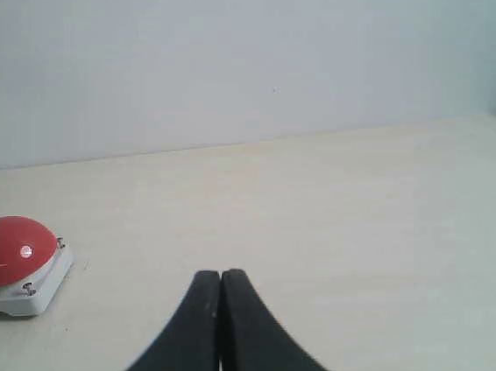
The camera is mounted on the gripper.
range to the red button near (8, 247) from gripper tips: 328 millimeters.
